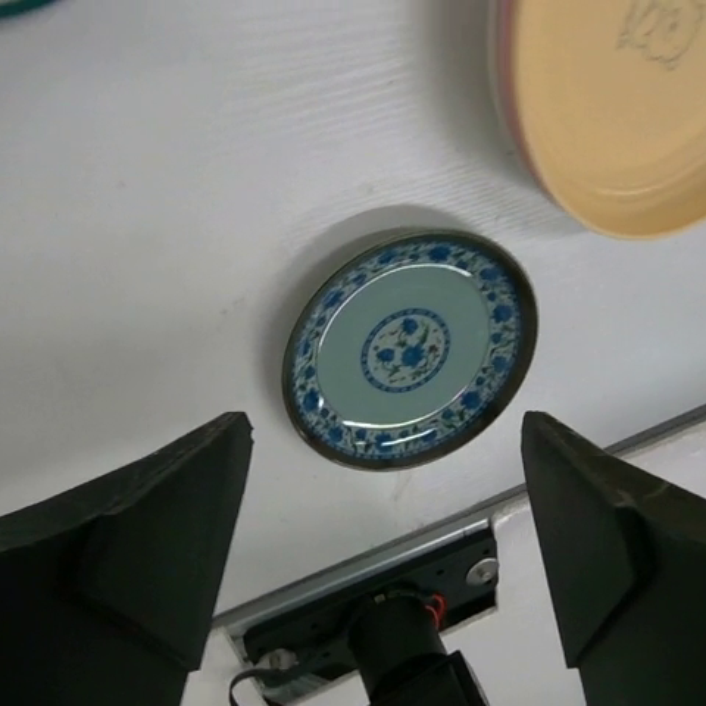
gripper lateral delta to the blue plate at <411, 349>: 1.0 cm right
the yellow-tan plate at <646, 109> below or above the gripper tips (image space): above
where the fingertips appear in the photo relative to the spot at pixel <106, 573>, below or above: above
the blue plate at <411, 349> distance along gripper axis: 12.8 cm
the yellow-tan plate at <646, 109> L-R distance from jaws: 12.6 cm right
